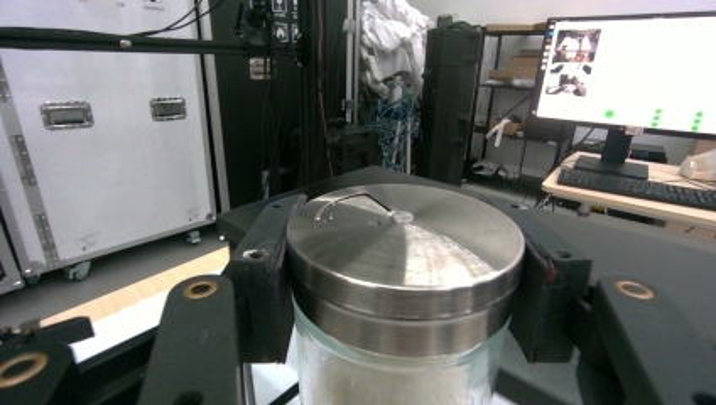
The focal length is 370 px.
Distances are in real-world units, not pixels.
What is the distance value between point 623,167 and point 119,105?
203.1 cm

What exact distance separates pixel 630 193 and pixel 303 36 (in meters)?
1.160

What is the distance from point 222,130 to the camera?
188.6 centimetres

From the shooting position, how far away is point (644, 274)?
23.5cm

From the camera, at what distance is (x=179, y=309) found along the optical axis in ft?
0.198

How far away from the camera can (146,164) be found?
1.721 metres

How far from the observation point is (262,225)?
0.279 ft

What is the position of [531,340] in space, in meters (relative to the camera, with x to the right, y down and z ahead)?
(0.036, 0.029, 0.076)

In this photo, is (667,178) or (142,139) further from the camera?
(142,139)

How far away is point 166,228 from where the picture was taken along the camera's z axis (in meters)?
1.879

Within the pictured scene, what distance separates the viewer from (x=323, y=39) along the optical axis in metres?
1.297

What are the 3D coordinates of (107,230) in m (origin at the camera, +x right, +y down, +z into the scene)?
(-1.160, 0.134, 1.686)

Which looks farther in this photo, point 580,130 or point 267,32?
point 580,130

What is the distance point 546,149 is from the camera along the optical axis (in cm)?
293.3

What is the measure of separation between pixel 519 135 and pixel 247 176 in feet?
6.566

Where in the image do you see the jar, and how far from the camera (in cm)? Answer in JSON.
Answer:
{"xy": [406, 279], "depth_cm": 6.5}

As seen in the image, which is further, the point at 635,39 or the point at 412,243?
the point at 635,39

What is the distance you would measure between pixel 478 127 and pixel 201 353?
10.486 feet
